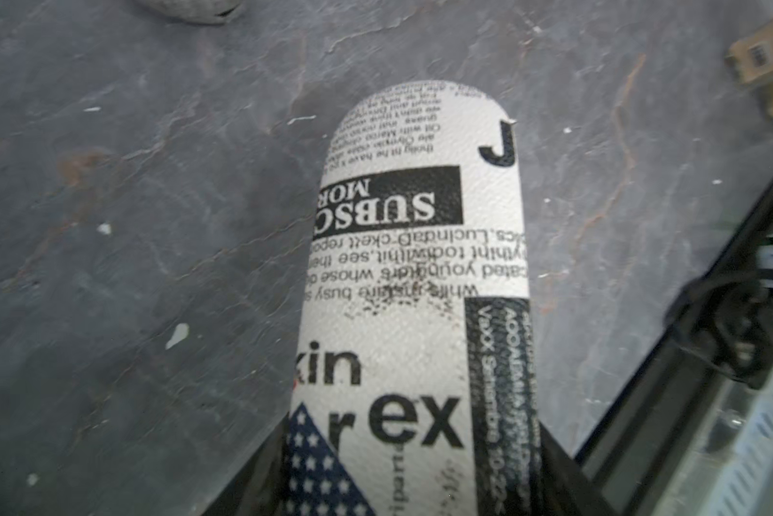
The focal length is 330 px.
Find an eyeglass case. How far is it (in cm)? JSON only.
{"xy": [422, 246], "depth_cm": 8.1}
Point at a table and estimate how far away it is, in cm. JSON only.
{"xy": [99, 195], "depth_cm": 14.6}
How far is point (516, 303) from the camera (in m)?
0.078
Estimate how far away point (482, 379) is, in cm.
7.2
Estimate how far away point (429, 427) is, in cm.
7.0
